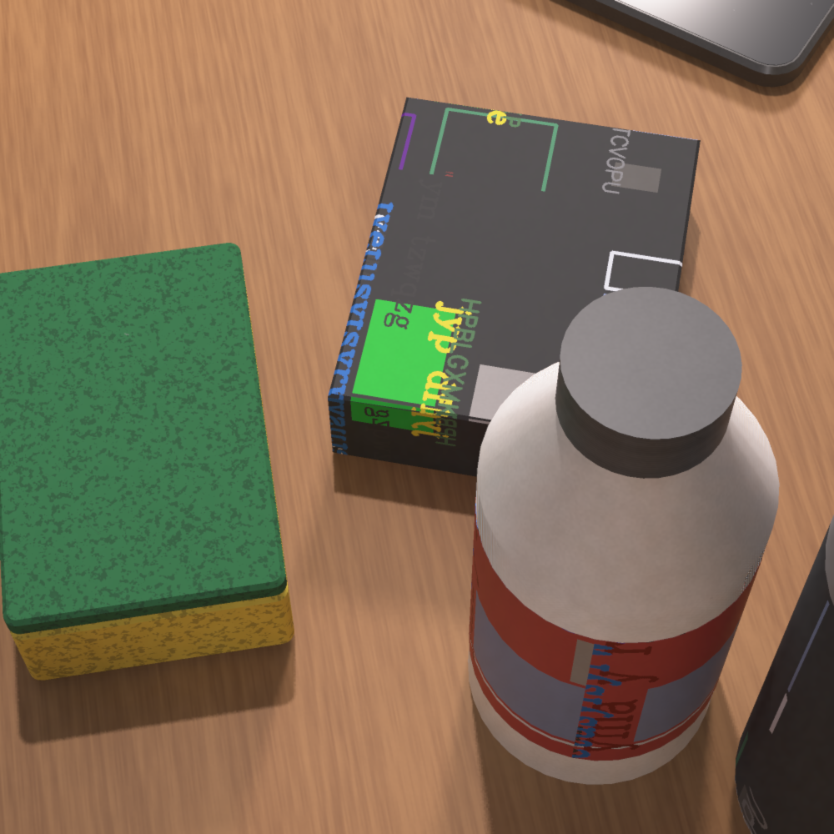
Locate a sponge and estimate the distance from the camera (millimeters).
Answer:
(135,465), 392 millimeters

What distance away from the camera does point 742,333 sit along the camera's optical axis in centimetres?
44.9

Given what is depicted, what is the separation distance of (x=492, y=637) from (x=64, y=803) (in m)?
0.10

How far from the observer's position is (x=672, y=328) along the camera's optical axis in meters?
0.30

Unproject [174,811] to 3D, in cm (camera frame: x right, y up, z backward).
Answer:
(-5.3, -8.6, -38.5)

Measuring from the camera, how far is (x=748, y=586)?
0.33 m

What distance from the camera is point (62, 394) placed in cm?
40.2

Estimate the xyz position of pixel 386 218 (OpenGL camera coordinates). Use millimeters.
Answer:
(-7, 49, -434)

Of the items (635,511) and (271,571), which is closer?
(635,511)

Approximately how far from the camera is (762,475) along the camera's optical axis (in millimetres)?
318

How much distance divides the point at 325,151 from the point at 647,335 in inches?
8.02

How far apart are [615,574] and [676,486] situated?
0.02m

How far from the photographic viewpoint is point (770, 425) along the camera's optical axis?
17.11 inches

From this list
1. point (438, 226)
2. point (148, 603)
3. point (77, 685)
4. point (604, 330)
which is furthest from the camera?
point (438, 226)

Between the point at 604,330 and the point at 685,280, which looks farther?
the point at 685,280

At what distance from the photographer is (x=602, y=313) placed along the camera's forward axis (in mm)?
298

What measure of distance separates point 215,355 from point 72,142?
0.11 metres

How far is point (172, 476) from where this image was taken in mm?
391
